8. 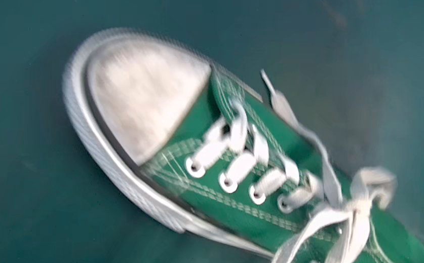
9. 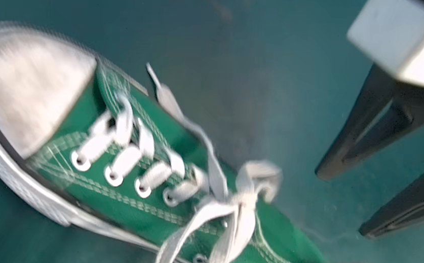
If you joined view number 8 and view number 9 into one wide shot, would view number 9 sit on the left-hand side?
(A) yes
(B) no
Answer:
B
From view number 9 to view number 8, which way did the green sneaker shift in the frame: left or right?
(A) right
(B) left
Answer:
A
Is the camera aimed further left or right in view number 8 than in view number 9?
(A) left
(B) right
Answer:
A
